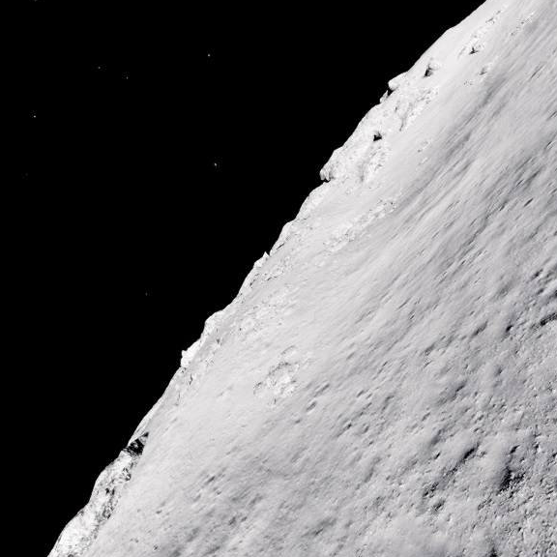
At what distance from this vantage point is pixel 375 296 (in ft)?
65.1

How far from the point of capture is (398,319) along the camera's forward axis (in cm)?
1511

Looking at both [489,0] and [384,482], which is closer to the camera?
[384,482]

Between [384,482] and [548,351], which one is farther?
[384,482]

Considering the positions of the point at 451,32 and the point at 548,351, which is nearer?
the point at 548,351

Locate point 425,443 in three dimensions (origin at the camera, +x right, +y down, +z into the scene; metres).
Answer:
(4.04, 4.52, 8.63)

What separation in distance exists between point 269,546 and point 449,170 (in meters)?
28.2

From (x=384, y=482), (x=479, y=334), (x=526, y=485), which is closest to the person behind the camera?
(x=526, y=485)

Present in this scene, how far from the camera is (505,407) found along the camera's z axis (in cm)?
734

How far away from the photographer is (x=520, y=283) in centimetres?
980

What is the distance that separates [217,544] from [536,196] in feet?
64.3

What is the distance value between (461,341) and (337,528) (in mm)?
6790

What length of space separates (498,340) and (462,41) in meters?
78.6

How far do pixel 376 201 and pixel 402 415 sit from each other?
33538 millimetres

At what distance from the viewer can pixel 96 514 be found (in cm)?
2630

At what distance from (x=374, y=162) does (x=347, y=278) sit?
112ft

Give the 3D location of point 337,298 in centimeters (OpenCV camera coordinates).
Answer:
(466, 153, 2458)

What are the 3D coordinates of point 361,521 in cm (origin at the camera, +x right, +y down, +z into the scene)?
(224, 654, 848)

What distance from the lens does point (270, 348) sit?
1037 inches

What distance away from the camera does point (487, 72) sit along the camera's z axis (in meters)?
44.6

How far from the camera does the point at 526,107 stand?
2120 cm

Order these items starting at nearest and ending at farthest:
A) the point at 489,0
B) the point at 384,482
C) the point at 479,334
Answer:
the point at 384,482 < the point at 479,334 < the point at 489,0

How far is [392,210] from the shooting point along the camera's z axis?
31380 mm
